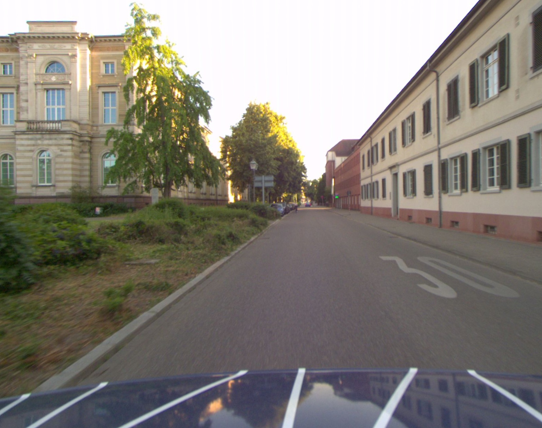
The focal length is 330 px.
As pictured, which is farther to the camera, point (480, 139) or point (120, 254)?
point (480, 139)

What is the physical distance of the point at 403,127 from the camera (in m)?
21.2

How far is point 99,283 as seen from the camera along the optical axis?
21.5 feet

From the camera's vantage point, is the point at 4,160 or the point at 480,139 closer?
the point at 480,139

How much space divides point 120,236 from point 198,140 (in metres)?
18.9

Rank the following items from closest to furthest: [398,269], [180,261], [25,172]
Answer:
[398,269] < [180,261] < [25,172]

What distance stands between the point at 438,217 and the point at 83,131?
33625 millimetres

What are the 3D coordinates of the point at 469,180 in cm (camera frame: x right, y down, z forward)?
(816, -135, 1265)

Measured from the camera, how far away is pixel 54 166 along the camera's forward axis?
110 feet

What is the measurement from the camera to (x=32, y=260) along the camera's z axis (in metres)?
5.34

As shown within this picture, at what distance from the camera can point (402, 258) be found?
9.20 metres

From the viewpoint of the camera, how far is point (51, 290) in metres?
6.15

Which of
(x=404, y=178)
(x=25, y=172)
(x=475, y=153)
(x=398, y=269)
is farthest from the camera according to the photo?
(x=25, y=172)

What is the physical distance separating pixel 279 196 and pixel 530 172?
215ft

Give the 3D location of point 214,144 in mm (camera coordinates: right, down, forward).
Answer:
(-10901, -14190, 68437)

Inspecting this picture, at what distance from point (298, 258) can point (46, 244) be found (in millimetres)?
5878

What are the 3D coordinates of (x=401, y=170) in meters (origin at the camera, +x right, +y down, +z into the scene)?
(9.20, -2.97, 21.96)

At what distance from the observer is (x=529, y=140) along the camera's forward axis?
29.3 feet

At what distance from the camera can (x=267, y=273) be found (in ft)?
25.6

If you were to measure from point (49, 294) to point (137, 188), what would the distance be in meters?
31.0

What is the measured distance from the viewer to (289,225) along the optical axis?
905 inches

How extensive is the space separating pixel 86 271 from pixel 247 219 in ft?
38.9

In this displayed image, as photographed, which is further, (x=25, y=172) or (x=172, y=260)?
(x=25, y=172)
